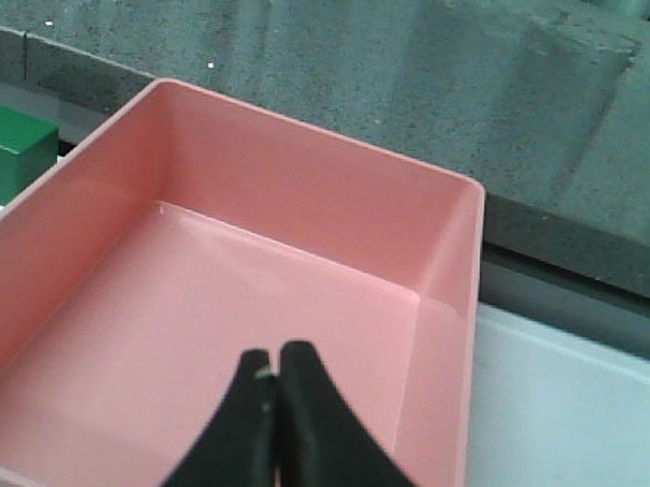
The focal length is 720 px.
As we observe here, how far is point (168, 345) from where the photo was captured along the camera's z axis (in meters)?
0.425

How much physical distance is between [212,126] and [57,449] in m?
0.234

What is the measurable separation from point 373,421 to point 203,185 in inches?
8.23

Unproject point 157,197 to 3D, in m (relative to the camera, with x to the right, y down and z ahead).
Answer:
(-0.125, -0.034, 0.530)

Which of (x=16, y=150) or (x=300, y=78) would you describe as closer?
(x=16, y=150)

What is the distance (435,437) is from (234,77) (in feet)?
1.034

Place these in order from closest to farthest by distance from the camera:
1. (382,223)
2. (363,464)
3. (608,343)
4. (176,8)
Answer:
(363,464), (382,223), (608,343), (176,8)

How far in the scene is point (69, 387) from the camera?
1.257ft

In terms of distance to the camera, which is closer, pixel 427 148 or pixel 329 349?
pixel 329 349

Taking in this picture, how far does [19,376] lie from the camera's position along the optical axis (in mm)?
381

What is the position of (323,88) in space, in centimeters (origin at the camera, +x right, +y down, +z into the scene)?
(-0.1, -12.2, 56.3)

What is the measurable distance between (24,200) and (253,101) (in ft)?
0.674

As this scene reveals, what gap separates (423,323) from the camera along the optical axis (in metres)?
0.479

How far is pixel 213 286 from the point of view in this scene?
0.477 meters

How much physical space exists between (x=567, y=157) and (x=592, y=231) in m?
0.095

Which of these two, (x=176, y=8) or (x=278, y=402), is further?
(x=176, y=8)

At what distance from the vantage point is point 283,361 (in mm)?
108

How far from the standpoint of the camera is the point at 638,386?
1.694 feet

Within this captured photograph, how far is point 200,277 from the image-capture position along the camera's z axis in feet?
1.574

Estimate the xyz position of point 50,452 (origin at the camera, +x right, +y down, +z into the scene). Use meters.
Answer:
(-0.134, 0.102, 0.352)

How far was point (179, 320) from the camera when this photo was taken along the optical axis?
0.444 metres

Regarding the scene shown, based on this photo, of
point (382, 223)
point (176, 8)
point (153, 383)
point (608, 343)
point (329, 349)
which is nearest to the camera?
point (153, 383)

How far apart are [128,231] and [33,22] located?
178mm
